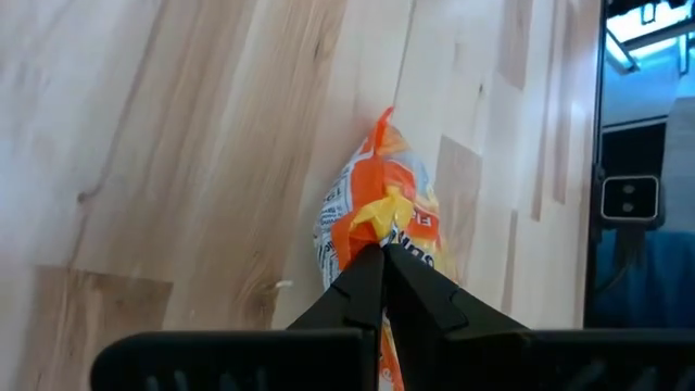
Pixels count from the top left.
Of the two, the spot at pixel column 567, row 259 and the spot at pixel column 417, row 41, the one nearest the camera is the spot at pixel column 417, row 41.
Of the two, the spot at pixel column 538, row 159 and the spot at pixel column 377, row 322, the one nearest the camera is the spot at pixel column 377, row 322.
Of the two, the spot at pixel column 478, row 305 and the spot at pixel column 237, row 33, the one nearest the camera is the spot at pixel column 478, row 305.
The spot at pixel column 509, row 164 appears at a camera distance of 10.9 inches.
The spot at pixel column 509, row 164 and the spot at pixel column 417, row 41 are 4.9 inches apart.
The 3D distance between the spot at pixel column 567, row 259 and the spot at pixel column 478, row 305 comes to 12.4 inches.
